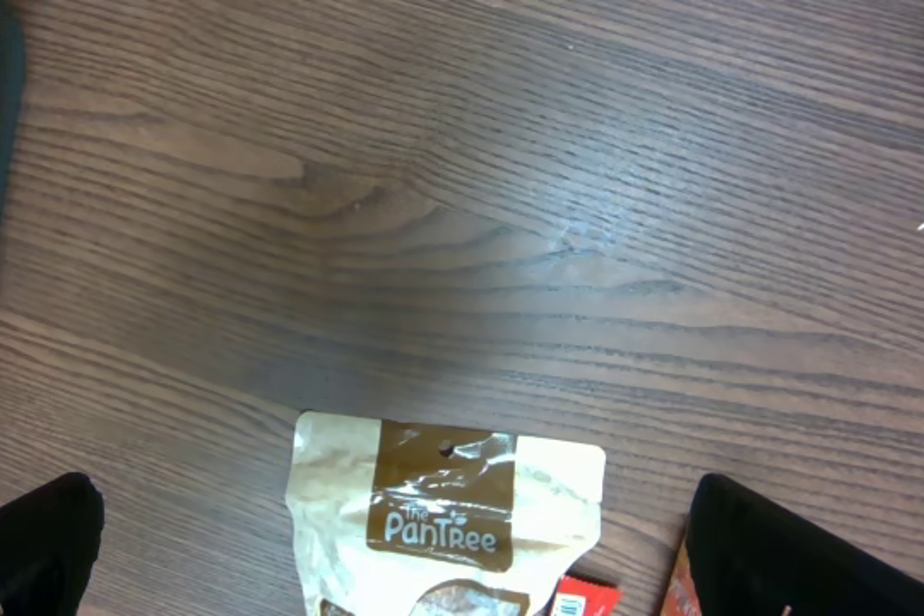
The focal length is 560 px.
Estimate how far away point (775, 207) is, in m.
0.250
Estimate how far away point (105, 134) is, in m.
0.275
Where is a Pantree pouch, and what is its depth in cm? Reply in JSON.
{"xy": [445, 514], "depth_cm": 27.1}
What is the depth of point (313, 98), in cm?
26.2
